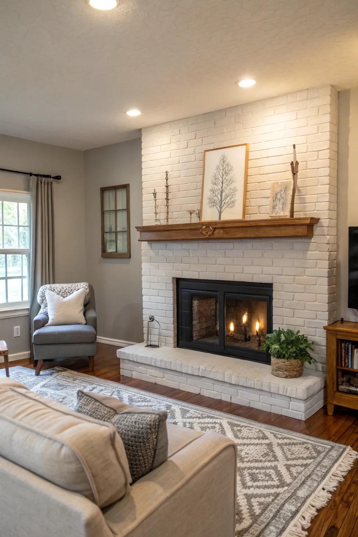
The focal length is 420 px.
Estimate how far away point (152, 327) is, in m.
4.605
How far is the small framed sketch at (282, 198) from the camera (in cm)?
358.2
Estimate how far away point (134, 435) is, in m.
1.343
